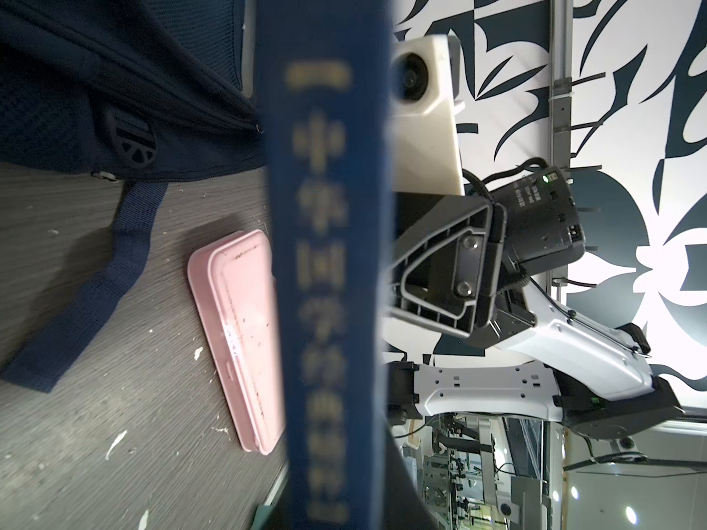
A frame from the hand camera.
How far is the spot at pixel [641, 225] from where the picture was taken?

620 mm.

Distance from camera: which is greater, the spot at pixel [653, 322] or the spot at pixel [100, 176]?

The spot at pixel [653, 322].

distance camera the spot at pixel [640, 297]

655 mm.

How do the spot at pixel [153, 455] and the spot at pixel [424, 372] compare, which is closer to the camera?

The spot at pixel [153, 455].

